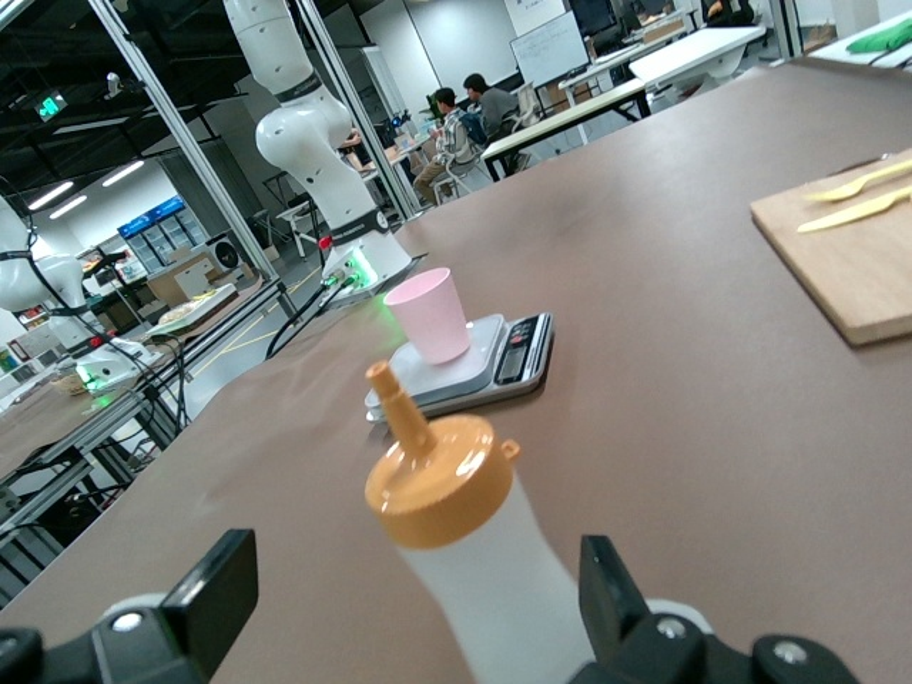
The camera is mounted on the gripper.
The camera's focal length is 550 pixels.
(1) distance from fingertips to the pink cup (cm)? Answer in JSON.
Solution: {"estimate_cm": 40.0}
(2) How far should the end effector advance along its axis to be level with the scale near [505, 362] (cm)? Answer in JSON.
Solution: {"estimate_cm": 40.8}
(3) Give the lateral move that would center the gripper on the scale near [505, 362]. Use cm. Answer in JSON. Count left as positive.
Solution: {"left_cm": -6.1}
